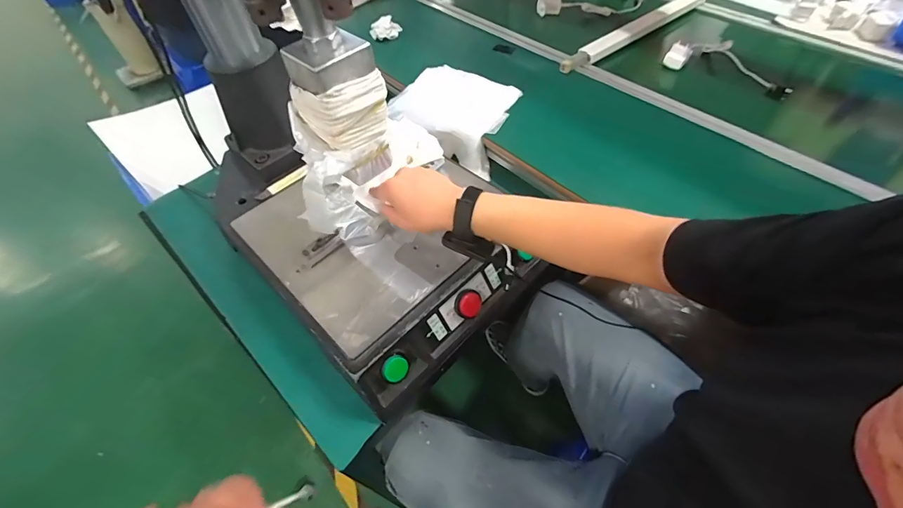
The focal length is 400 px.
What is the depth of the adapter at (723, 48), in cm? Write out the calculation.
Edges: (664, 54), (793, 90)
True size ≈ 28.2 cm
Apparent size = √((793 - 664)² + (90 - 54)²) = 134 px
Depth = focal length × true size / apparent size = 400 × 28.2 / 134 = 84.2 cm
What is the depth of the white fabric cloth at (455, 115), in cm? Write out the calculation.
Edges: (395, 95), (495, 133)
True size ≈ 22.9 cm
Apparent size = √((495 - 395)² + (133 - 95)²) = 107 px
Depth = focal length × true size / apparent size = 400 × 22.9 / 107 = 85.6 cm
